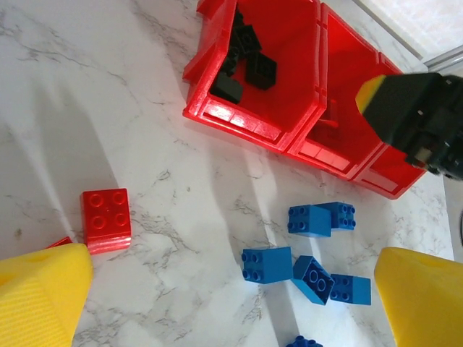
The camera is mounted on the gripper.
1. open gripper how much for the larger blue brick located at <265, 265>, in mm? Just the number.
32
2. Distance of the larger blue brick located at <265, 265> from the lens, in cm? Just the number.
26.8
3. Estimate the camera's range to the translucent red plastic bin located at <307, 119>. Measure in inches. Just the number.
11.6
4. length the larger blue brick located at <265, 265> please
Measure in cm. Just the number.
4.9
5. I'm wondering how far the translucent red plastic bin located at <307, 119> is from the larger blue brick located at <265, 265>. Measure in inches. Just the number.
6.0
